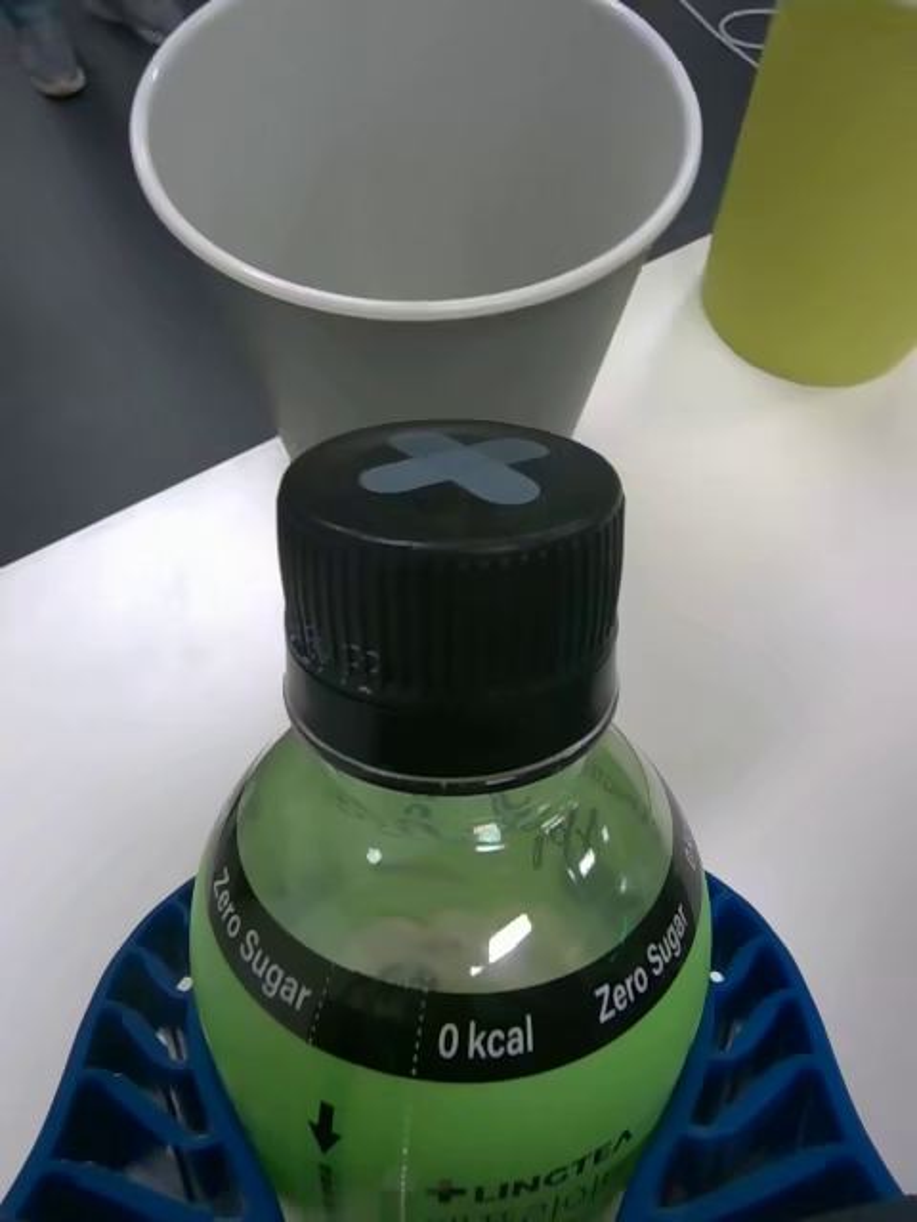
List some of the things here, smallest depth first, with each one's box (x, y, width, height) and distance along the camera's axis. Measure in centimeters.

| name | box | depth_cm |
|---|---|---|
| gray cup | [132, 0, 569, 453] | 40.5 |
| yellow-green cup | [703, 0, 214, 386] | 44.6 |
| white cable | [676, 0, 98, 71] | 174.4 |

